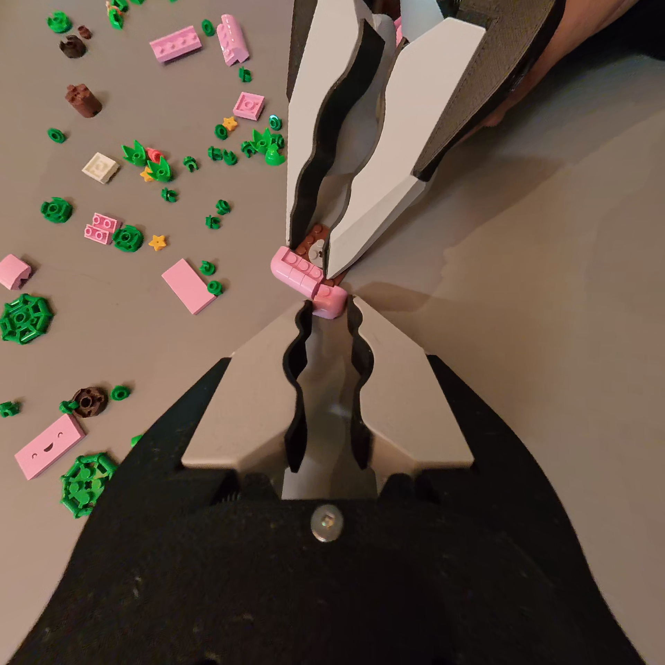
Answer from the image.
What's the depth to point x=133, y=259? 6.6 inches
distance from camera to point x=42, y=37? 8.4 inches
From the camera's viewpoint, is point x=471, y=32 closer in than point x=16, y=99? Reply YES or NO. YES
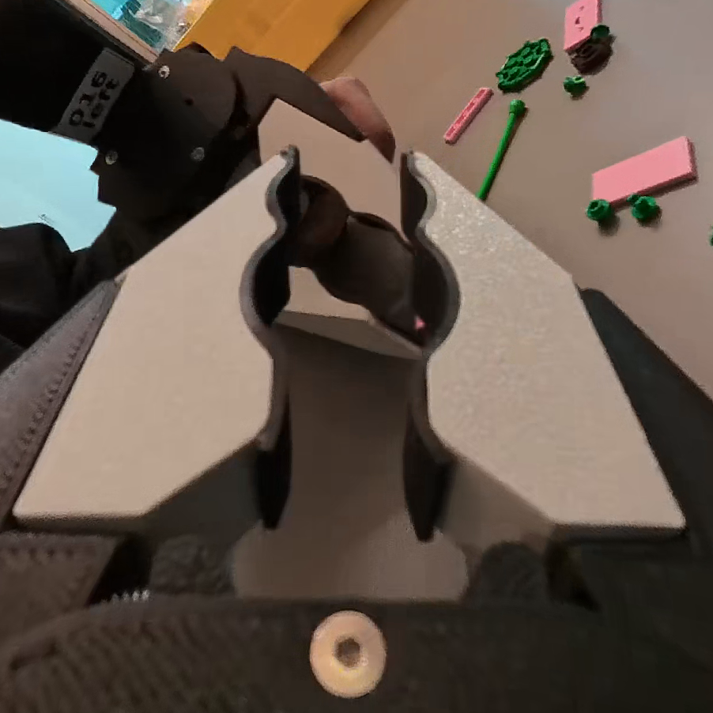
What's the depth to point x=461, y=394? 3.1 inches
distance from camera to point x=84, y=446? 2.9 inches
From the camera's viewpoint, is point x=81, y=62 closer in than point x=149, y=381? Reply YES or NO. NO
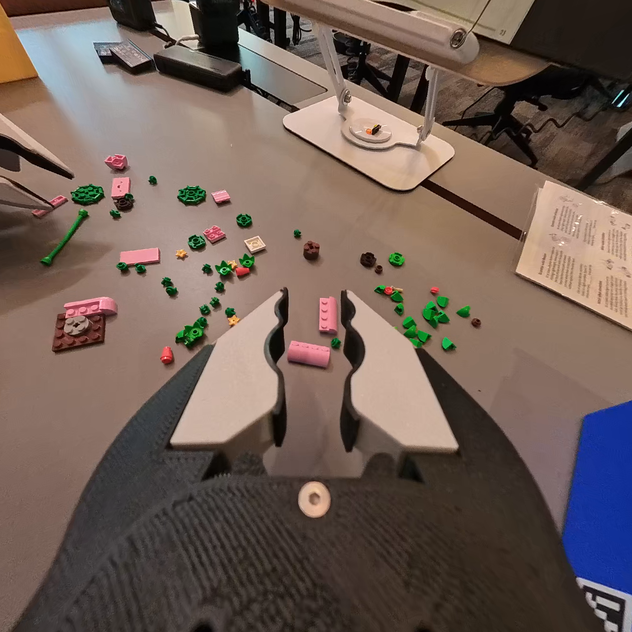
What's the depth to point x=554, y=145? 78.4 inches
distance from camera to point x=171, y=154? 12.9 inches
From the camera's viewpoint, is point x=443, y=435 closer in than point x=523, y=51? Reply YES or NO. YES
